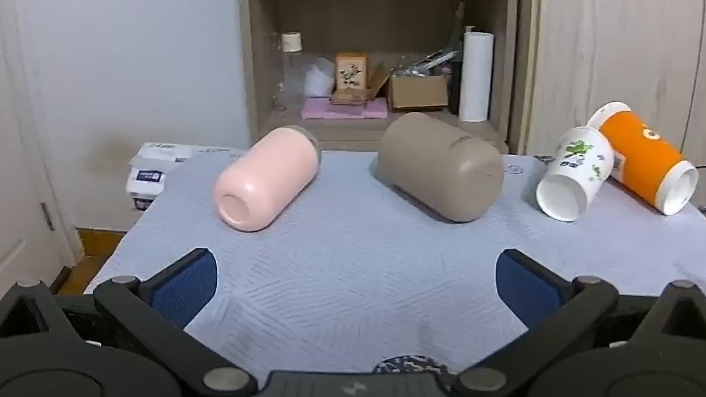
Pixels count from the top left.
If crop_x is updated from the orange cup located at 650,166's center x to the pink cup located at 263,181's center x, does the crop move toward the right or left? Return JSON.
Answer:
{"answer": "left"}
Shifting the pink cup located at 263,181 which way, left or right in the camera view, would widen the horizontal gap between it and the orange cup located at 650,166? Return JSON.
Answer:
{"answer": "left"}
